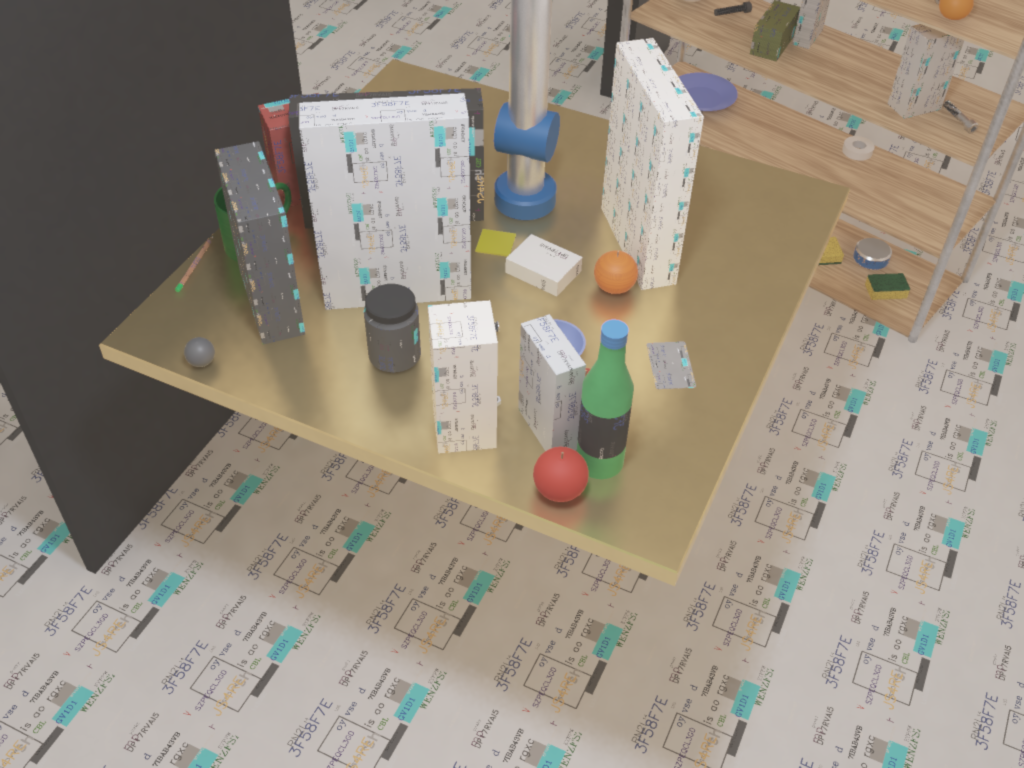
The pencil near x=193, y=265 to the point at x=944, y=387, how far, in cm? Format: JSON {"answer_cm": 164}
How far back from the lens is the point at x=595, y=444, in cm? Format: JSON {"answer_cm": 136}
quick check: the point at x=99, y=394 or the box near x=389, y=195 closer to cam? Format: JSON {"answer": "box near x=389, y=195"}
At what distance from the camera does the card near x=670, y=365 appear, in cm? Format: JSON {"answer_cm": 154}
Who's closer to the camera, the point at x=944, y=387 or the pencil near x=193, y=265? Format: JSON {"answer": "pencil near x=193, y=265"}
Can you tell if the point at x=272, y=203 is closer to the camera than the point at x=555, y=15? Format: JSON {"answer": true}
